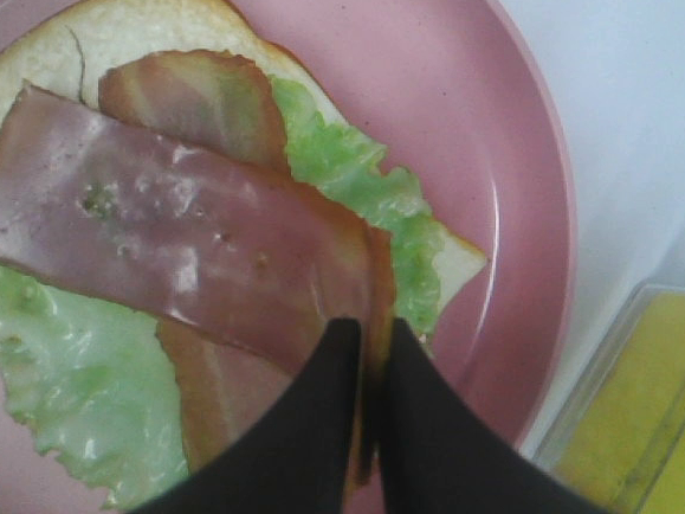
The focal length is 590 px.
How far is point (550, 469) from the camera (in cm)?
21.8
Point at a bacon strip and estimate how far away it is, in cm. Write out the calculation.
Pixel: (125, 214)
Endpoints: (160, 316), (219, 156)
Apparent size = √((219 - 160)² + (316 - 156)²) = 171 px
Actual size ≈ 4.1 cm
Distance from the camera = focal length · actual size / apparent size = 590 · 4.1 / 171 = 14.1 cm
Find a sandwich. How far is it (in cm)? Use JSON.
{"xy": [133, 383], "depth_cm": 14.4}
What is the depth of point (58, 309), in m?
0.139
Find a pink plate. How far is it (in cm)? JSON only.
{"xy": [420, 57], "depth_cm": 18.9}
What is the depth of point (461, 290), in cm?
19.8
